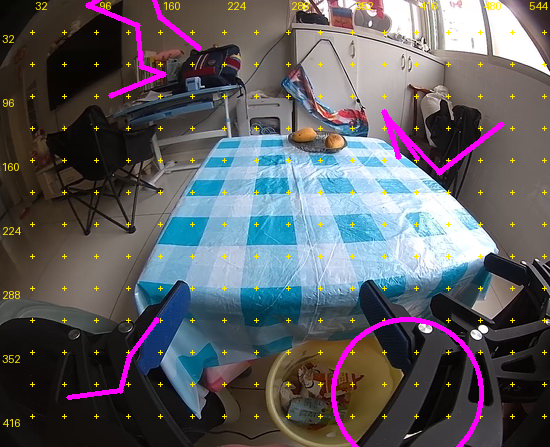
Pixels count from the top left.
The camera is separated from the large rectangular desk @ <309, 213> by 10.7 inches.
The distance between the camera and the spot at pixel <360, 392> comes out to 12.3 inches.
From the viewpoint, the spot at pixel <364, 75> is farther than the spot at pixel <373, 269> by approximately 32.9 inches.
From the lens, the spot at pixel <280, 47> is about 43.1 inches away.
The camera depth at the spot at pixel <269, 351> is 10.1 inches.
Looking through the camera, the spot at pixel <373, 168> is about 15.3 inches away.
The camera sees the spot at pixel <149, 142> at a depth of 36.6 inches.
